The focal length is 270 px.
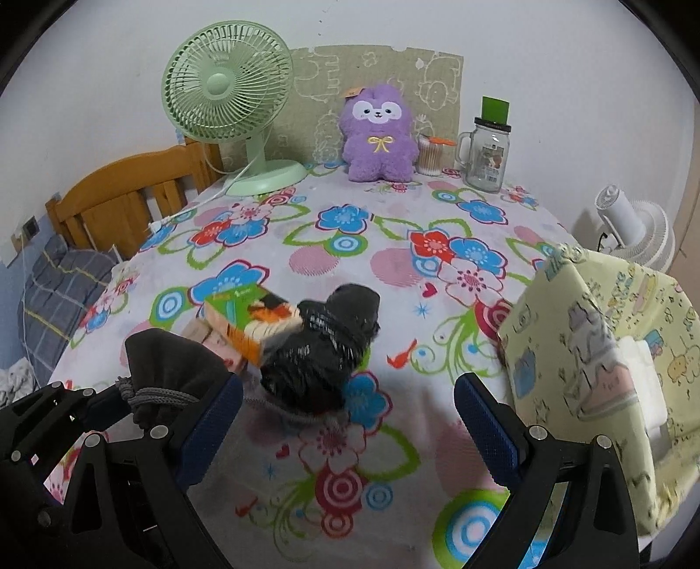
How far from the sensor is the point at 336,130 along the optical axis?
1.678ft

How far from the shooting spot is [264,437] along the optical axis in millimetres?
148

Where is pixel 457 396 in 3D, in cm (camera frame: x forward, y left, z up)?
(10.7, -4.9, -4.3)

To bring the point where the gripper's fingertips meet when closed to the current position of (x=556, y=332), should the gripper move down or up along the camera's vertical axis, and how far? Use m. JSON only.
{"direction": "up", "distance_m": 0.019}

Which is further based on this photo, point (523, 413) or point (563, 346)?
point (523, 413)

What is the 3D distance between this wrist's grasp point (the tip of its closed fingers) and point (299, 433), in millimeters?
60

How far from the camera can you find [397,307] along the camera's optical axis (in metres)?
0.227

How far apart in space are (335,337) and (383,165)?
37.6 cm

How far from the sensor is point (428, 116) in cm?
46.9

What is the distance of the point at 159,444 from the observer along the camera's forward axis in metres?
0.057

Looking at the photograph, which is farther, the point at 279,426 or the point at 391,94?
the point at 391,94

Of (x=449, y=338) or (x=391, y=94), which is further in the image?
(x=391, y=94)

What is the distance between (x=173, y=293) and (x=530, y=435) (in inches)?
12.40

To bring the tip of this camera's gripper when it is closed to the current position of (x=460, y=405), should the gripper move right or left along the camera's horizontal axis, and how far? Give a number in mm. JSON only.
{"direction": "right", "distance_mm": 47}

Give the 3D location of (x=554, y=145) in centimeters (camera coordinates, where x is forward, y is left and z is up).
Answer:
(44.2, -52.1, 39.0)

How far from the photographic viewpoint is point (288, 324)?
179 mm

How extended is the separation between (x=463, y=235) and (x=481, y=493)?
289 millimetres

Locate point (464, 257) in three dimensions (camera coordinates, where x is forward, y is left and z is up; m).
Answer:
(0.280, -0.130, 0.048)

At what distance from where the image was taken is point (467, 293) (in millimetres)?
238

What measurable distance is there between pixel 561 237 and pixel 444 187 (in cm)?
23.0

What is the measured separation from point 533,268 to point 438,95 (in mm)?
436

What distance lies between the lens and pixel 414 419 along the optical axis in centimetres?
15.6

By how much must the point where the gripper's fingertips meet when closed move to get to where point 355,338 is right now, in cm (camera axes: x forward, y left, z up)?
(4.3, -0.4, 1.2)

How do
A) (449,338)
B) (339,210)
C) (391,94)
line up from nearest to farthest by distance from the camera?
(449,338)
(339,210)
(391,94)

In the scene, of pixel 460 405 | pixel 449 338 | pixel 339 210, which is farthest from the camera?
pixel 339 210

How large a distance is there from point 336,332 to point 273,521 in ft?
0.408

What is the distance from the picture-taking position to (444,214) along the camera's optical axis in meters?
0.358
